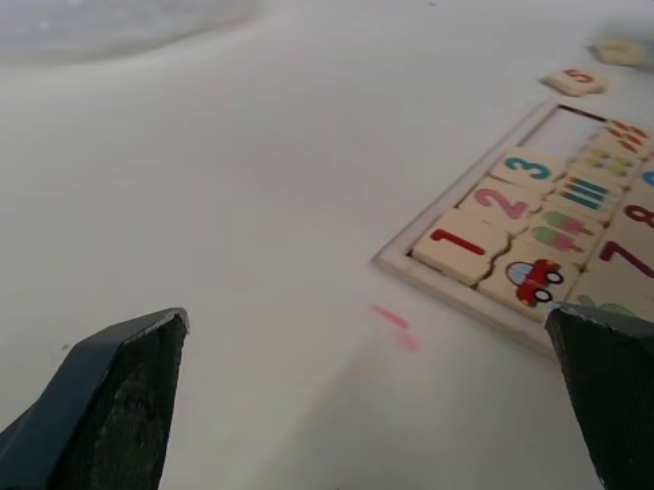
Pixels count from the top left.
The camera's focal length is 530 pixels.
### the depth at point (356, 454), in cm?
13.9 cm

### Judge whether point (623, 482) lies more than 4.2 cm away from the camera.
yep

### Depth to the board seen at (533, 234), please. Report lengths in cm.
21.7 cm

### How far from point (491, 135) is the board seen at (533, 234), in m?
0.091 m

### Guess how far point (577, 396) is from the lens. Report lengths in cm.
9.2 cm

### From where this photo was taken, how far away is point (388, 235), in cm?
21.3 cm

